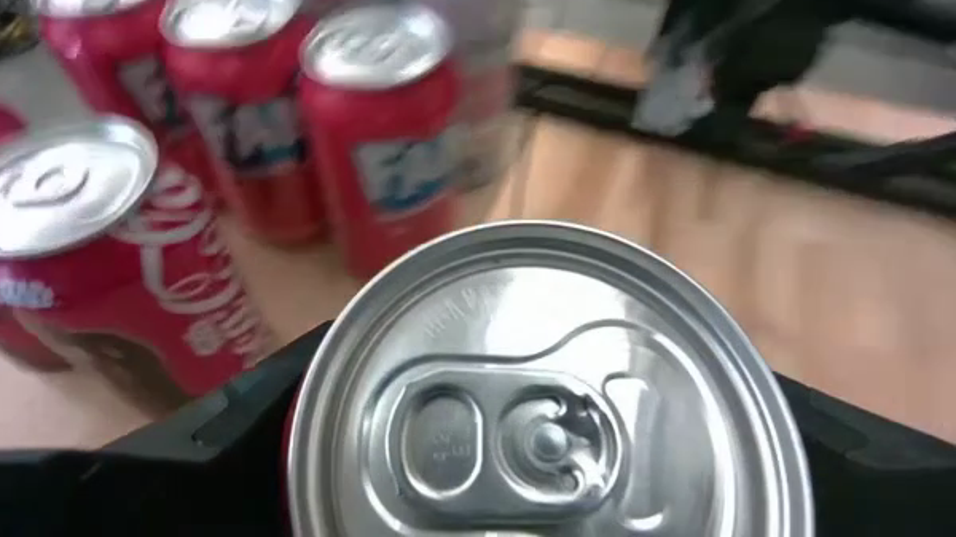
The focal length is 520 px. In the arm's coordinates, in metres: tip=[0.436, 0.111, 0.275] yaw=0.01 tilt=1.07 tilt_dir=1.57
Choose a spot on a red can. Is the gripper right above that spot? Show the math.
Red can: pixel (83, 225)
Where the gripper would land: (498, 345)
Offset right in the image ≈ -0.107 m
Offset up in the image ≈ 0.036 m
Image right, in the arm's axes = (cos(yaw), sin(yaw)) = (cos(0.01), sin(0.01)) = (1.000, 0.010)
Image up, in the arm's axes = (-sin(yaw), cos(yaw)) = (-0.010, 1.000)
Move = offset right × image right + offset up × image up = -0.107 × (1.000, 0.010) + 0.036 × (-0.010, 1.000) = (-0.107, 0.035) m
Target = tip + move = (0.436, 0.111) + (-0.107, 0.035) = (0.329, 0.146) m
Distance to move = √((-0.107)² + 0.035²) = 0.113 m
Lined up (within 0.02 m)? 0.113 ≥ 0.02, so no
